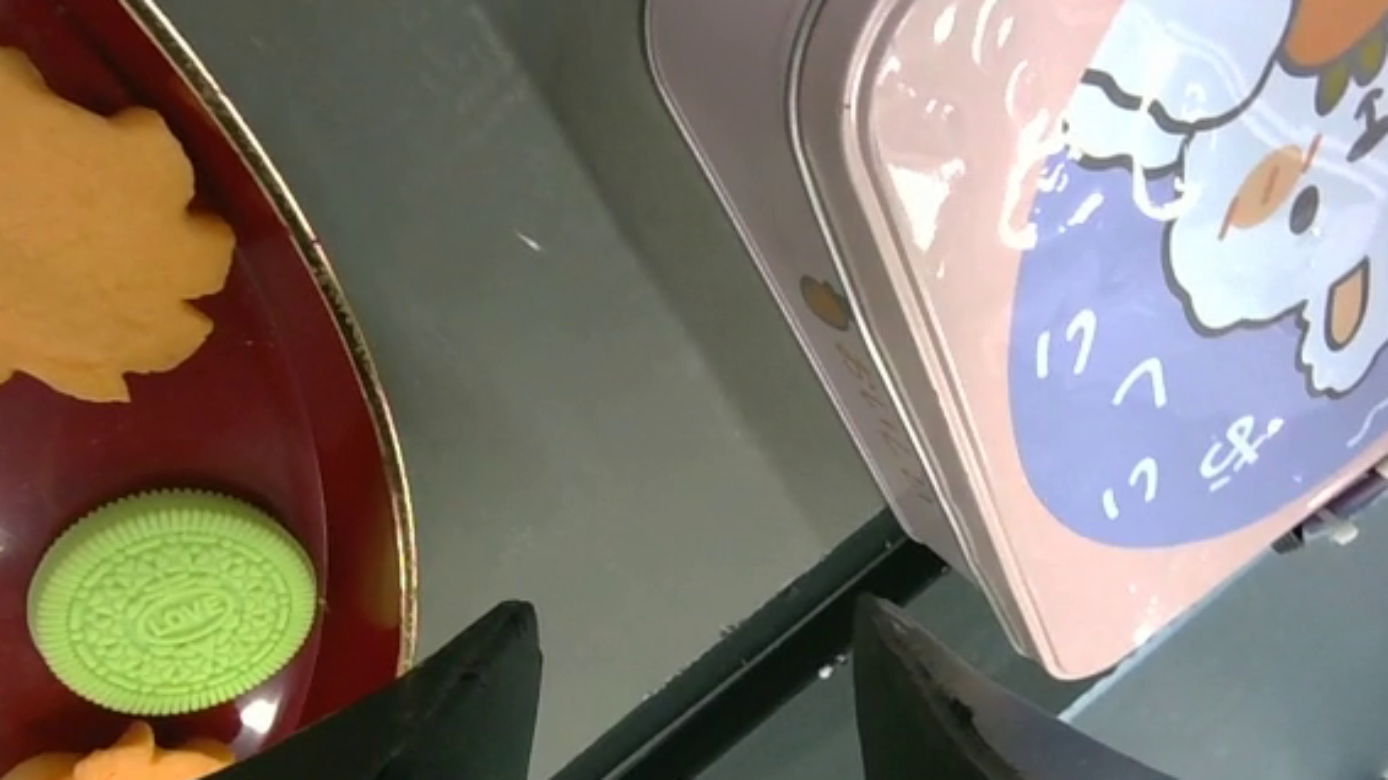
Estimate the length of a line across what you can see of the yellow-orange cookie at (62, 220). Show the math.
Physical size ~ 3.9 cm
Opposite edges: (62, 99), (62, 391)
Size in pixels = 391 - 99 = 292 px
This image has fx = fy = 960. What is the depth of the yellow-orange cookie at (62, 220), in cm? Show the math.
Depth = focal length * physical size / size in pixels = 960 * 3.9 / 292 = 12.8 cm
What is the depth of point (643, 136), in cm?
17.2
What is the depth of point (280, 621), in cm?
17.4
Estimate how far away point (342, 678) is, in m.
0.189
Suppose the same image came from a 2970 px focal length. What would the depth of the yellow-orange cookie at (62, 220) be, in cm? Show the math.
Depth = focal length * physical size / size in pixels = 2970 * 3.9 / 292 = 39.7 cm
